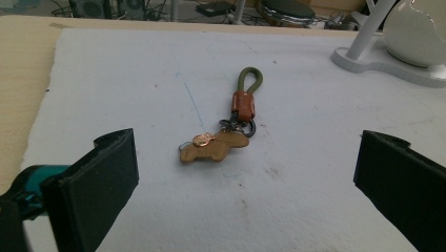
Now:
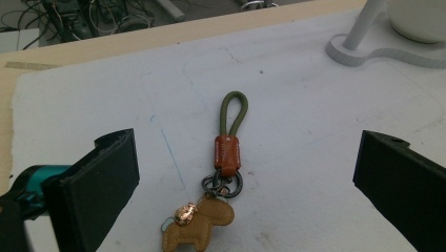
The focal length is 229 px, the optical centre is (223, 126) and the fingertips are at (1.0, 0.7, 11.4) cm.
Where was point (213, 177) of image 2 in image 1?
[229, 119]
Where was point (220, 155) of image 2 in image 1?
[238, 103]
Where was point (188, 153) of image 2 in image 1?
[208, 102]
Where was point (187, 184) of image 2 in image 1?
[205, 122]
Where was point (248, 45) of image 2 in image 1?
[264, 43]
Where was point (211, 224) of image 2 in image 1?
[228, 146]
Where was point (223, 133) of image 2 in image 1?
[241, 90]
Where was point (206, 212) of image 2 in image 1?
[223, 139]
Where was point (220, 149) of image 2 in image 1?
[237, 99]
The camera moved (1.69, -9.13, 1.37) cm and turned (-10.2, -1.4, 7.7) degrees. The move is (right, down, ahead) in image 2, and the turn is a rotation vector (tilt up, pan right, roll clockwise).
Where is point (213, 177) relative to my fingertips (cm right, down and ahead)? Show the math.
Same point in image 1: (229, 119)
Lens distortion: small
Without the rotation = (229, 119) rotated by (10.2, 1.4, -7.7) degrees = (231, 76)
Shift in y = 76 - 177 = -101 px
Pixels from centre = 76 - 126 = -50 px
Depth = (focal length × move down - pixels from centre × move ahead) / shift = (229 × (-9.13) - (-50) × 1.37) / (-101) = (-2090.77 - (-68.5)) / (-101) = -2022.27 / (-101) = 20.0 cm
Right of the camera = (x - centre x) × depth / focal length = (213 - 223) × 20.0 / 229 = -0.9 cm
Down from the camera = (y - centre y) × depth / focal length = (177 - 126) × 20.0 / 229 = 4.5 cm
Offset = (right, down, depth) - fingertips = (-0.9, 4.5, 20.0) - (1.0, 0.7, 11.4) = (-1.9, 3.8, 8.6) cm
Between the fingers? no
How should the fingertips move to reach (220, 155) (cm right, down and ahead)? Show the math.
Same point in image 1: (238, 103)
Lens distortion: small
Without the rotation = (238, 103) rotated by (10.2, 1.4, -7.7) degrees = (238, 58)
Shift in y = 58 - 155 = -97 px
Pixels from centre = 58 - 126 = -68 px
Depth = (focal length × move down - pixels from centre × move ahead) / shift = (229 × (-9.13) - (-68) × 1.37) / (-97) = (-2090.77 - (-93.16)) / (-97) = -1997.61 / (-97) = 20.6 cm
Right of the camera = (x - centre x) × depth / focal length = (220 - 223) × 20.6 / 229 = -0.3 cm
Down from the camera = (y - centre y) × depth / focal length = (155 - 126) × 20.6 / 229 = 2.6 cm
Offset = (right, down, depth) - fingertips = (-0.3, 2.6, 20.6) - (1.0, 0.7, 11.4) = (-1.3, 1.9, 9.2) cm
Between the fingers? no
